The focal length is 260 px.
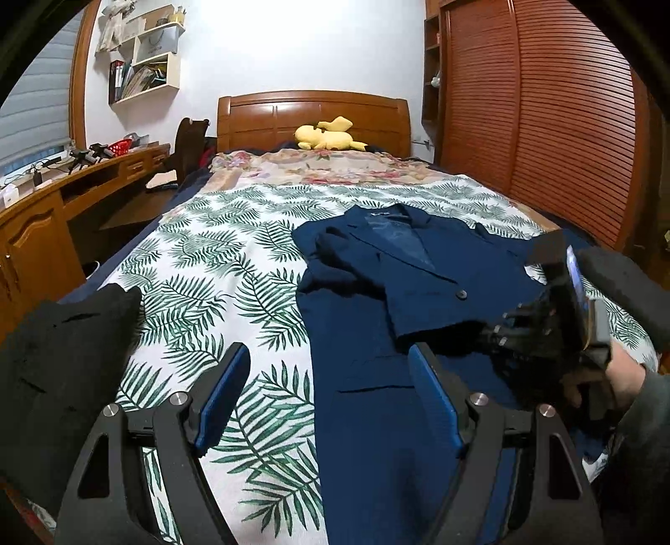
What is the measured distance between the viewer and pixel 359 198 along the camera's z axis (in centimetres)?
79.1

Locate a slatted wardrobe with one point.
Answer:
[545,118]

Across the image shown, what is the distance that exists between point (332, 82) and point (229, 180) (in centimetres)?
121.0

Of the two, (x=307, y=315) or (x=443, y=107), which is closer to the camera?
(x=307, y=315)

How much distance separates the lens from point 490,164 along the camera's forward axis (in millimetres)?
1072

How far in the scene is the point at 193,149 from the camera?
1056mm

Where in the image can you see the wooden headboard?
[312,113]

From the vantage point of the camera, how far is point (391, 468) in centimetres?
14.8

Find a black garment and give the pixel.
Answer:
[63,361]

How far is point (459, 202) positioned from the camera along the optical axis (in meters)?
0.816

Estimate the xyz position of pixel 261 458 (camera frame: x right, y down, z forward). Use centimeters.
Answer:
(-5.1, 13.2, 15.7)

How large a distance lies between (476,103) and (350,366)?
1.576 meters

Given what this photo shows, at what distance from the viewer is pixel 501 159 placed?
0.979 meters

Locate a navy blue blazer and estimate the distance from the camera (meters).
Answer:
(369, 336), 0.279 meters

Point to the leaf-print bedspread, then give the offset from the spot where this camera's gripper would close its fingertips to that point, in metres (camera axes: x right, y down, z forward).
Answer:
(218, 260), offset (-0.198, -0.074, 0.302)

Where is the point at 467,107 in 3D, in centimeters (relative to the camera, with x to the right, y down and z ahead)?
(82.2, -104.0, 111.2)

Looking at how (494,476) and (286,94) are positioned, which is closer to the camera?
(494,476)

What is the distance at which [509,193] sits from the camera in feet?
3.196

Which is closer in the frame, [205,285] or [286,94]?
[205,285]

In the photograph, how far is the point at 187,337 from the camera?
27.5cm

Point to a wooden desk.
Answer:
(63,197)

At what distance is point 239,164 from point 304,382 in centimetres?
132.9

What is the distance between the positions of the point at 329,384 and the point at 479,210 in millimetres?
801
